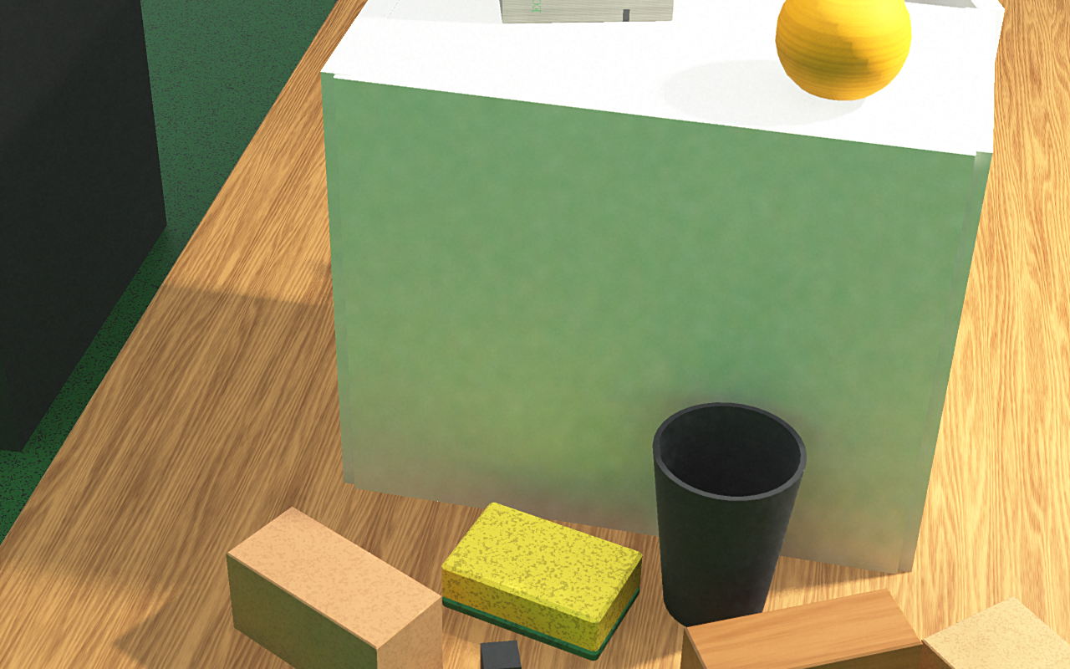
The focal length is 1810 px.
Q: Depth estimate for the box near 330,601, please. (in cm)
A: 87.8 cm
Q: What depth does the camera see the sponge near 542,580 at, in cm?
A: 92.7 cm
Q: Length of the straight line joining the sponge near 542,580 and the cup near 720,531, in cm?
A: 10.1 cm
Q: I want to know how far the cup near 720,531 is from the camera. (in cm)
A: 88.6 cm
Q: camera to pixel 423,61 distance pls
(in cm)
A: 88.9 cm
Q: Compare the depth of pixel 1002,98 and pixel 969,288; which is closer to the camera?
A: Pixel 969,288
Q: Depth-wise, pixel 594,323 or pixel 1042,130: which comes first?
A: Pixel 594,323
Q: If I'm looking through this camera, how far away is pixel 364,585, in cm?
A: 88.8 cm
